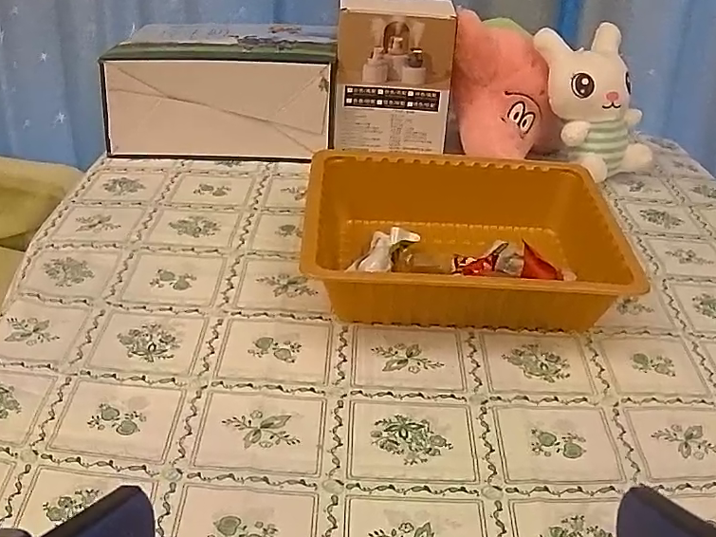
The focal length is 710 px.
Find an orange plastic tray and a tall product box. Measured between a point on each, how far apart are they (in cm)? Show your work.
Orange plastic tray: at (454, 202), depth: about 69.5 cm
Tall product box: at (396, 44), depth: about 76.2 cm
Difference across the image: about 20.4 cm
Depth difference = 76.2 - 69.5 = 6.7 cm
Straight-line distance = sqrt(difference across the image^2 + depth difference^2) = sqrt(20.4^2 + 6.7^2) = 21.5 cm
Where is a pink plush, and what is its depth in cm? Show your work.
Location: (502, 108)
Opposite edges: (451, 83), (547, 83)
Apparent size = 547 - 451 = 96 px
Actual size: about 11.6 cm
Depth = focal length * actual size / apparent size = 710 * 11.6 / 96 = 85.8 cm
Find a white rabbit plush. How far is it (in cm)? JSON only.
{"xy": [586, 83], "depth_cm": 77.3}
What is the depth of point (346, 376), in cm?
52.1
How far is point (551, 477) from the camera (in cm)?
45.1
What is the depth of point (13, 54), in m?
1.202
